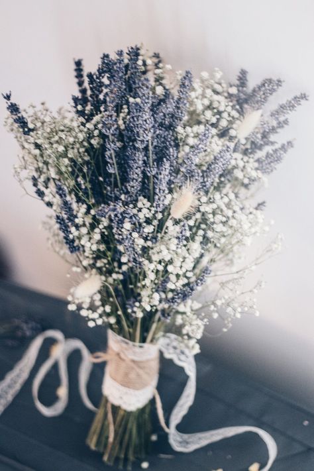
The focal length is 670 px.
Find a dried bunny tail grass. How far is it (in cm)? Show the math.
Position in the image: (184, 202)
Edges: (175, 218), (192, 187)
Apparent size = √((192 - 175)² + (218 - 187)²) = 35 px
Actual size ≈ 2.9 cm
Depth = focal length · actual size / apparent size = 670 · 2.9 / 35 = 55.5 cm
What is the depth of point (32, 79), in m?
0.77
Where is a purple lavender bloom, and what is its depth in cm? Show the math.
Position in the image: (81, 89)
Edges: (79, 59), (83, 117)
Apparent size = √((83 - 79)² + (117 - 59)²) = 58 px
Actual size ≈ 5.2 cm
Depth = focal length · actual size / apparent size = 670 · 5.2 / 58 = 60.1 cm
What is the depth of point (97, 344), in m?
0.80
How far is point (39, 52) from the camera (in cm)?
74.3
